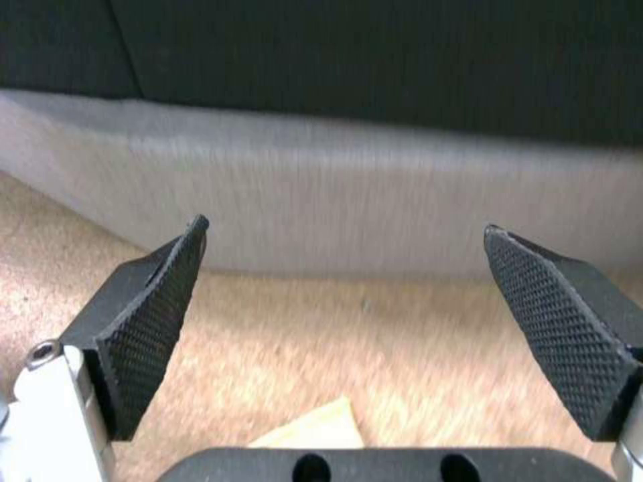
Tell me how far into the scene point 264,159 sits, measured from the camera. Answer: Roughly 330 mm.
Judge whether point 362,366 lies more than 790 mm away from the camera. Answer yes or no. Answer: No.
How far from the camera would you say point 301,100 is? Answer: Roughly 281 mm.
